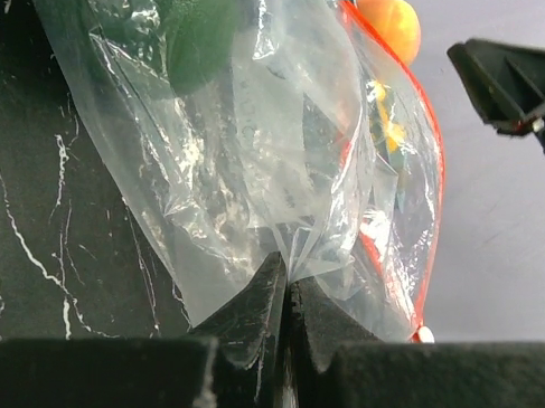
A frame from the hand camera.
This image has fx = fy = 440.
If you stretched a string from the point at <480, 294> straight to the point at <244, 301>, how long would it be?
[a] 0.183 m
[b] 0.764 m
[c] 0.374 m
[b]
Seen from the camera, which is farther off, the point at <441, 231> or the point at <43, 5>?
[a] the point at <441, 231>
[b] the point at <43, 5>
[a]
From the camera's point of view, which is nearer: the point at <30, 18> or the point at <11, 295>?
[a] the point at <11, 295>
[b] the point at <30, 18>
[a]
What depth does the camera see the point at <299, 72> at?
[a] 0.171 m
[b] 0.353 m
[a]
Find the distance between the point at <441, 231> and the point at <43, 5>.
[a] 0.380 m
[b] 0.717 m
[b]
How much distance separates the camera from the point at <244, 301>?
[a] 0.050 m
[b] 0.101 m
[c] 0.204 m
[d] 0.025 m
[b]
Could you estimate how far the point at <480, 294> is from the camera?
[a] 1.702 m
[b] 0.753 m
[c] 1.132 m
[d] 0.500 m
[b]
